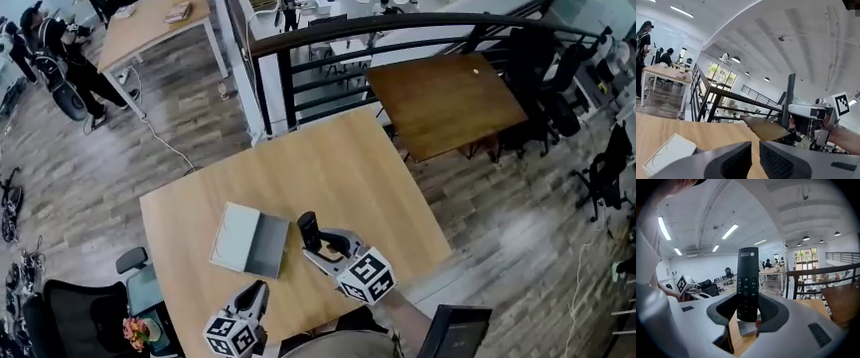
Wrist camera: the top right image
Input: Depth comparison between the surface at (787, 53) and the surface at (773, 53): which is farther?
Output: the surface at (773, 53)
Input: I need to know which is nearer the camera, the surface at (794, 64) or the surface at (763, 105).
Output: The surface at (763, 105) is closer.
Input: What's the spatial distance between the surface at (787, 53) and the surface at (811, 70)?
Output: I get 1.60 metres.
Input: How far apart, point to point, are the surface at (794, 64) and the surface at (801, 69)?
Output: Roughly 0.59 metres.
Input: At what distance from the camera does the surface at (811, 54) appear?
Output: The surface at (811, 54) sits about 2.74 metres away.
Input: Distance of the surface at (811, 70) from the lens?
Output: Close to 3.72 metres.
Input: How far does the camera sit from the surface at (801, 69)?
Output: 4.33 metres, roughly.
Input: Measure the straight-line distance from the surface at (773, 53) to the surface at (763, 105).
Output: Approximately 3.96 metres.
